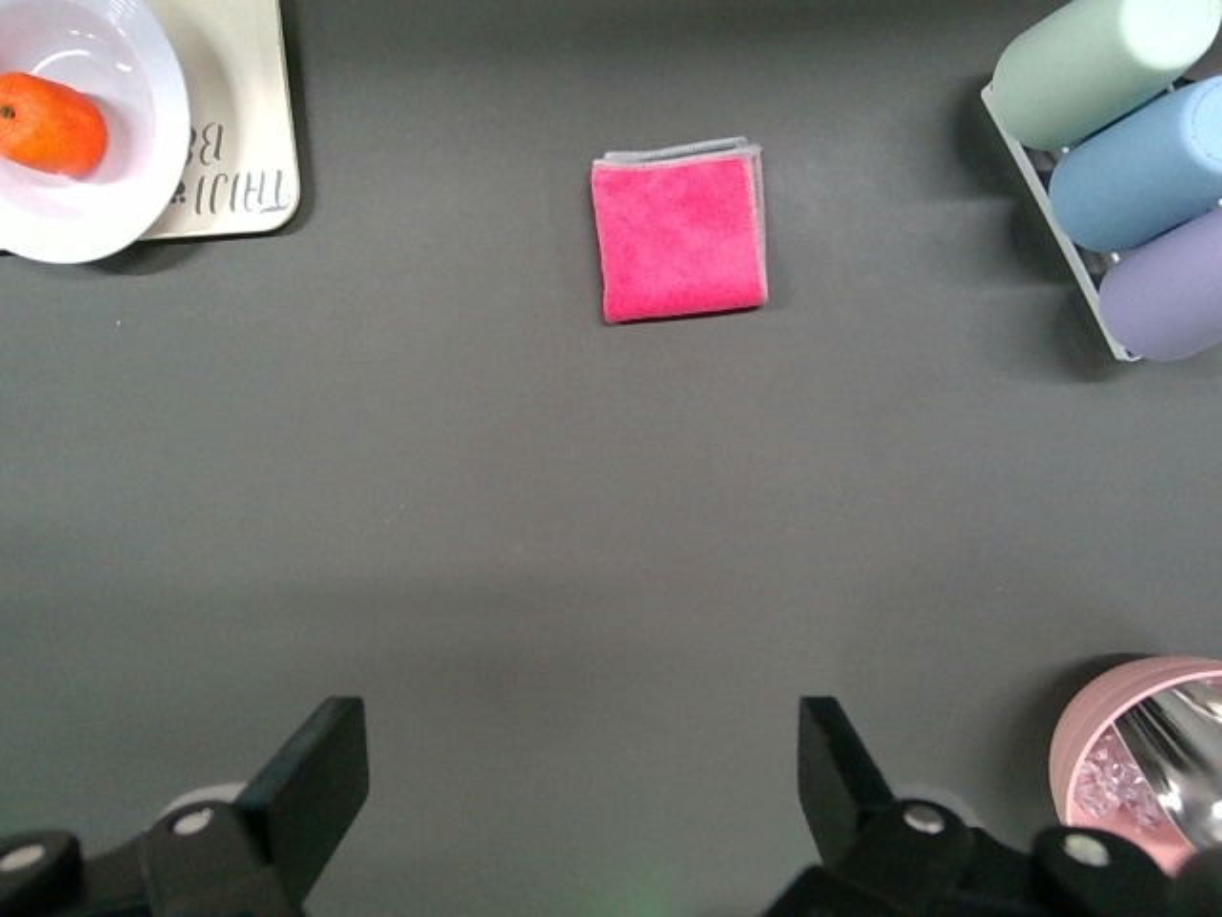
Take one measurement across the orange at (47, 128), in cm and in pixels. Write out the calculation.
Actual span ≈ 6.4 cm
Opposite edges: (36, 168), (61, 84)
Span in pixels = sqrt((61 - 36)^2 + (168 - 84)^2) = 88 px
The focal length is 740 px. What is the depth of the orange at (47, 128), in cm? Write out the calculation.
Distance from the camera = focal length * actual span / span in pixels = 740 * 6.4 / 88 = 53.8 cm
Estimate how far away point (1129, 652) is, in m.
0.571
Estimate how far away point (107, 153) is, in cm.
58.1
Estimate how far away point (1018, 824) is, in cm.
60.0
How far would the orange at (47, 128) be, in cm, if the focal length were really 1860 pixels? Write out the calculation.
Distance from the camera = focal length * actual span / span in pixels = 1860 * 6.4 / 88 = 135.3 cm
